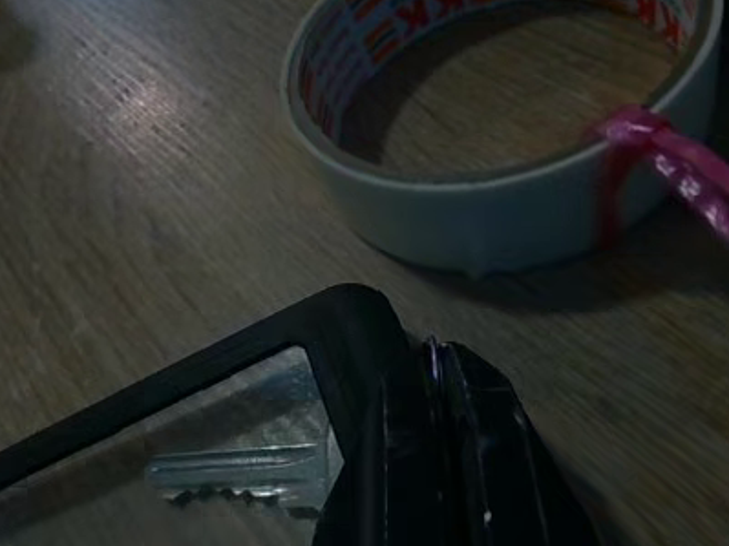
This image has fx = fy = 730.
Input: Depth estimate for the spot at 44,327, please.
Output: 16.5cm.
Input: how far away is the spot at 488,75 from the camera in this shot
Output: 16.4cm.
Input: What's the distance from my viewpoint to the key @ 236,475?
Output: 12.7cm.
Input: Which is nearest the camera out of the spot at 41,11 and the spot at 656,137?
Output: The spot at 656,137.
Input: Let me know whether the spot at 625,488 is farther from the camera than 17cm.
Output: No.
Input: What distance is the spot at 79,99 from the camera at?
Output: 21.6cm.
Input: Find the depth of the spot at 123,196.
Output: 18.2cm.
Input: How much distance lies between the key @ 236,475 and the spot at 625,488, point to point?
Output: 6.5cm.
